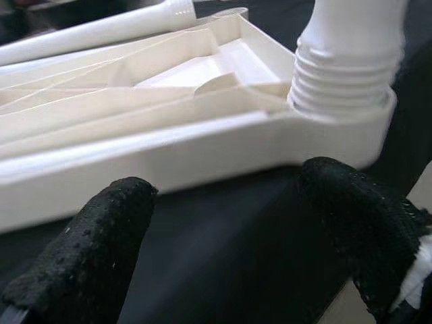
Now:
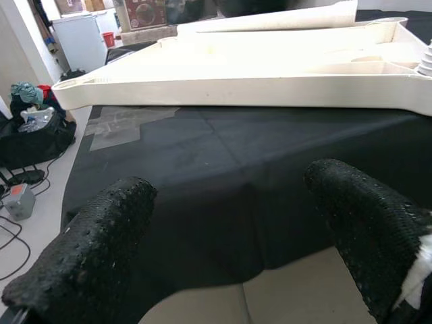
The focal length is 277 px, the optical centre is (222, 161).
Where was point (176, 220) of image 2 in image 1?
out of view
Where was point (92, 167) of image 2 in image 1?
out of view
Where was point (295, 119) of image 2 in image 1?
hidden
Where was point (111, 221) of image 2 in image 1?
on the gripper
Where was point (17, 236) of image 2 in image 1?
out of view
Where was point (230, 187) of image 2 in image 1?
out of view
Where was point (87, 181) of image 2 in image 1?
out of view
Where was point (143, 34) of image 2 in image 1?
out of view
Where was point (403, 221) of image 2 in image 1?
on the gripper
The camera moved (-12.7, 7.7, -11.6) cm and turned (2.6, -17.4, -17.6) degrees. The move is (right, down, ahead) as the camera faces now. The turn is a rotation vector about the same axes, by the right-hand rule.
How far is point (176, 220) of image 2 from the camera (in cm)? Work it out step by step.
Match in image 1: out of view, so can't triangulate
Estimated depth: about 21.4 cm
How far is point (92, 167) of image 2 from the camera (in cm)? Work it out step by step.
Match in image 1: out of view, so can't triangulate
Estimated depth: about 26.9 cm
